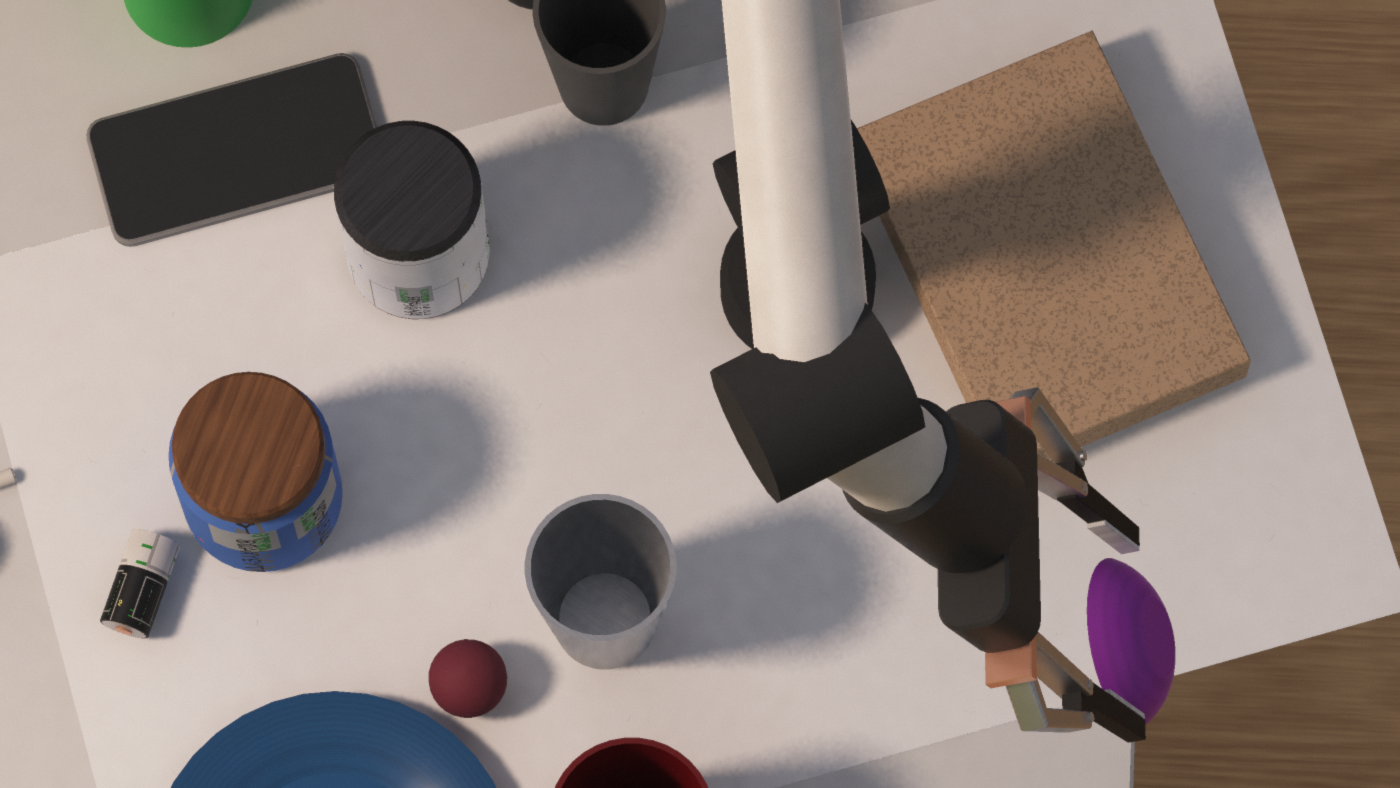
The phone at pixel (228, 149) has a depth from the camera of 3.11 m.
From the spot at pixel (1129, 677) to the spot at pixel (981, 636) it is 0.15 m.
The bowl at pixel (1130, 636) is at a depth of 2.64 m.
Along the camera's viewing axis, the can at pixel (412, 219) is 3.00 m out.
